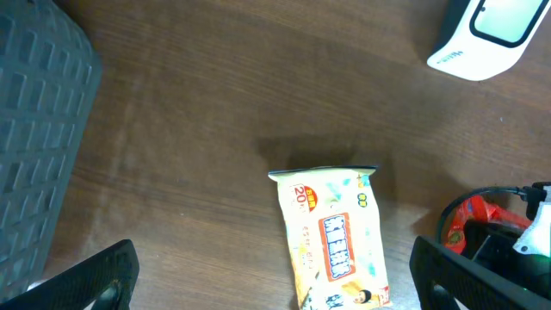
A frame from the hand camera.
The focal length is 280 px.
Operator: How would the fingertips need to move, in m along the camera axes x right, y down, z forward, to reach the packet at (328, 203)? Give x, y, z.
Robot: (0.065, 0.025, 0.247)
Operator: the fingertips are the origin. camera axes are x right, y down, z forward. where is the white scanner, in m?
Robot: (0.250, -0.185, 0.229)
